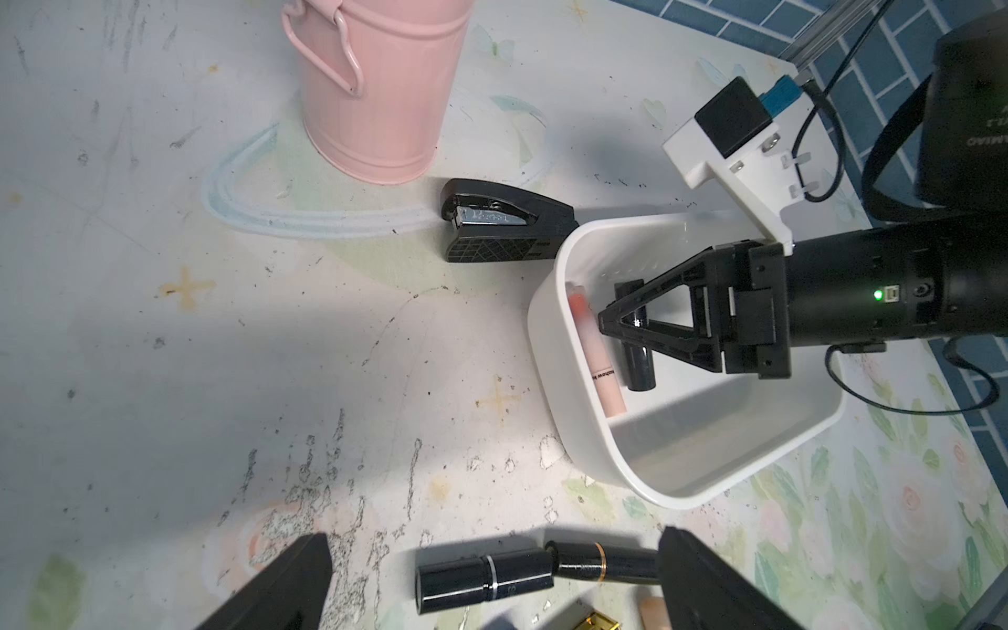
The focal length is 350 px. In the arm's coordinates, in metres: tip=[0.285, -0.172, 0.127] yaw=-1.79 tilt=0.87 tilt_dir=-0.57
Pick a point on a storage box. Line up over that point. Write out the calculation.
Storage box: pixel (541, 348)
Spot straight below the gripper: (411, 501)
Gap right in the picture ≈ 0.075 m
Gap up in the picture ≈ 0.086 m
Picture right, in the arm's axes = (cos(yaw), sin(yaw)) = (cos(-1.79), sin(-1.79)) = (-0.217, -0.976)
Picture up, in the arm's axes = (-sin(yaw), cos(yaw)) = (0.976, -0.217)
Move = gap right × picture right + gap up × picture up = 0.075 × (-0.217, -0.976) + 0.086 × (0.976, -0.217) = (0.068, -0.092) m
Goal = tip + move = (0.285, -0.172) + (0.068, -0.092) = (0.353, -0.264) m
Distance to move = √(0.068² + (-0.092)²) = 0.114 m
Lined up to begin with (within 0.02 m)? 0.114 ≥ 0.02, so no
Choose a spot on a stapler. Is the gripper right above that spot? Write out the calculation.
Stapler: pixel (506, 229)
Spot straight below the gripper: (411, 501)
Gap right in the picture ≈ 0.047 m
Gap up in the picture ≈ 0.161 m
Picture right, in the arm's axes = (cos(yaw), sin(yaw)) = (cos(-1.79), sin(-1.79)) = (-0.217, -0.976)
Picture up, in the arm's axes = (-sin(yaw), cos(yaw)) = (0.976, -0.217)
Move = gap right × picture right + gap up × picture up = 0.047 × (-0.217, -0.976) + 0.161 × (0.976, -0.217) = (0.147, -0.081) m
Goal = tip + move = (0.285, -0.172) + (0.147, -0.081) = (0.432, -0.253) m
Distance to move = √(0.147² + (-0.081)²) = 0.168 m
Lined up (within 0.02 m)? 0.168 ≥ 0.02, so no
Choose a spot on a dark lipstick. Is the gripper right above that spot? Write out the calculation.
Dark lipstick: pixel (639, 363)
Spot straight below the gripper: (411, 501)
Gap right in the picture ≈ 0.158 m
Gap up in the picture ≈ 0.084 m
Picture right, in the arm's axes = (cos(yaw), sin(yaw)) = (cos(-1.79), sin(-1.79)) = (-0.217, -0.976)
Picture up, in the arm's axes = (-sin(yaw), cos(yaw)) = (0.976, -0.217)
Move = gap right × picture right + gap up × picture up = 0.158 × (-0.217, -0.976) + 0.084 × (0.976, -0.217) = (0.048, -0.172) m
Goal = tip + move = (0.285, -0.172) + (0.048, -0.172) = (0.333, -0.344) m
Distance to move = √(0.048² + (-0.172)²) = 0.179 m
Lined up (within 0.02 m)? 0.179 ≥ 0.02, so no
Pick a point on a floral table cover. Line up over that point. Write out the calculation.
Floral table cover: pixel (164, 382)
Spot straight below the gripper: (411, 501)
Gap right in the picture ≈ -0.126 m
Gap up in the picture ≈ 0.056 m
Picture right, in the arm's axes = (cos(yaw), sin(yaw)) = (cos(-1.79), sin(-1.79)) = (-0.217, -0.976)
Picture up, in the arm's axes = (-sin(yaw), cos(yaw)) = (0.976, -0.217)
Move = gap right × picture right + gap up × picture up = -0.126 × (-0.217, -0.976) + 0.056 × (0.976, -0.217) = (0.082, 0.111) m
Goal = tip + move = (0.285, -0.172) + (0.082, 0.111) = (0.367, -0.061) m
Distance to move = √(0.082² + 0.111²) = 0.138 m
Lined up to begin with (within 0.02 m)? 0.138 ≥ 0.02, so no
